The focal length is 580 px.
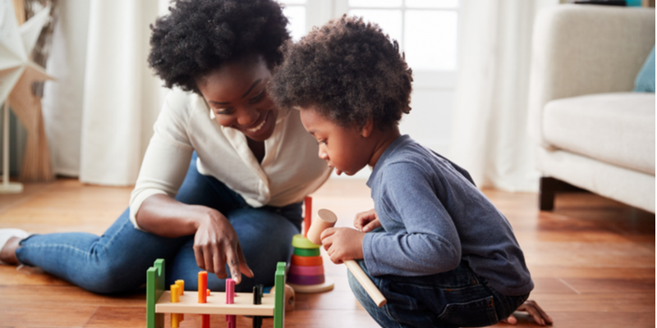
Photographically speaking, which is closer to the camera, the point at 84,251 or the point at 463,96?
the point at 84,251

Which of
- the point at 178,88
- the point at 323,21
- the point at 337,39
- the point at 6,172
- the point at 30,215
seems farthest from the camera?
the point at 323,21

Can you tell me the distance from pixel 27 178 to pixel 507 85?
7.23 ft

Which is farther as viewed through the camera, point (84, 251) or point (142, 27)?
point (142, 27)

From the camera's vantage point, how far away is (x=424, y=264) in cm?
82

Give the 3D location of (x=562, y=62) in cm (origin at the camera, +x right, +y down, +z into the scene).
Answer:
(84, -36, 208)

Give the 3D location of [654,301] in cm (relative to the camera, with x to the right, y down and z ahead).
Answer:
(74, 31, 131)

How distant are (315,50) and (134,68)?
1.79 metres

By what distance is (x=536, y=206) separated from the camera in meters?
2.32

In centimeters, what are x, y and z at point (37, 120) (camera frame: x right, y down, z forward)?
(-125, -19, 248)

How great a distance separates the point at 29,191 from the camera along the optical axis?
7.69 feet

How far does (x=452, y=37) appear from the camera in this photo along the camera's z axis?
9.73 ft

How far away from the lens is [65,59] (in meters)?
2.63

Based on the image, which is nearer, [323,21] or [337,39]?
[337,39]

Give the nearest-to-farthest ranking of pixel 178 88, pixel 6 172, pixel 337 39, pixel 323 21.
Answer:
pixel 337 39
pixel 178 88
pixel 6 172
pixel 323 21

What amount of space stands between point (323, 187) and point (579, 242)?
3.89ft

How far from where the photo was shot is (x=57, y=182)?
258 cm

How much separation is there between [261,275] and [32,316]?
47 cm

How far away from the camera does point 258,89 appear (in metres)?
1.08

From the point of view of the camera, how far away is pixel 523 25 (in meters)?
2.67

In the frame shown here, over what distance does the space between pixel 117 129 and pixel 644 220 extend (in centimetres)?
215

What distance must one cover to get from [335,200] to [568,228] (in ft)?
2.93

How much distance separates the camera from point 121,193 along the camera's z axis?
2.40 metres
